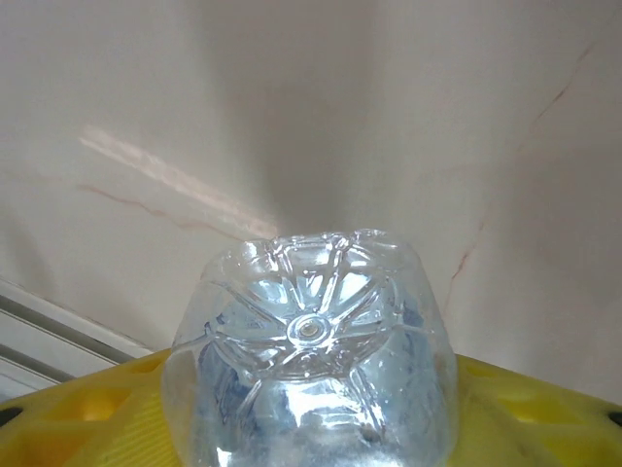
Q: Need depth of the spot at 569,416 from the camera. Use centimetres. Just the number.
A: 6.6
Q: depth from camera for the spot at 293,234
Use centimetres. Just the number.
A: 16.5
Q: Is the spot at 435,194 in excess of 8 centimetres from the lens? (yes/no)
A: yes
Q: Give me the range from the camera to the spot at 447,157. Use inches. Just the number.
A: 6.0
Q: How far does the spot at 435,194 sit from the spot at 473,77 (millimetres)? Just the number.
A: 46
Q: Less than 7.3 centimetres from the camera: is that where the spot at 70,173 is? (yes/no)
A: no
